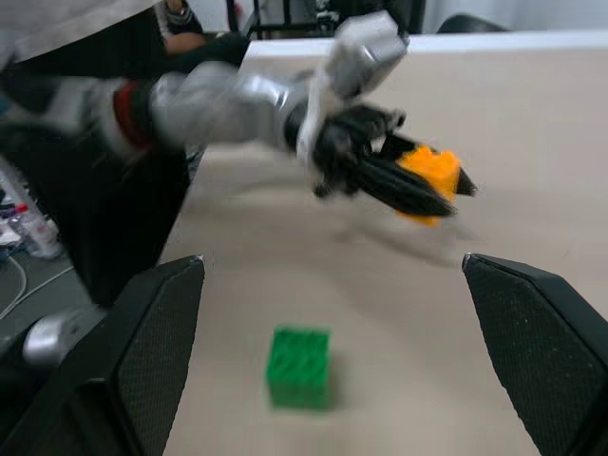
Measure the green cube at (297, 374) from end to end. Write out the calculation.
Actual size ~ 4.1 cm
Endpoints: (297, 329), (297, 407)
Size in the image = 407 - 329 = 78 px
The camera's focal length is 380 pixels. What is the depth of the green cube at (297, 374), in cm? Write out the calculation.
Distance = focal length * actual size / size in the image = 380 * 4.1 / 78 = 20.0 cm
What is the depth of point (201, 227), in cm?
32.9
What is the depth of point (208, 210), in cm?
34.7
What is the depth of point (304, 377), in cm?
18.2
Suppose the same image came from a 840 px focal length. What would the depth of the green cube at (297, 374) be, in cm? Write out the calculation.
Distance = focal length * actual size / size in the image = 840 * 4.1 / 78 = 44.2 cm
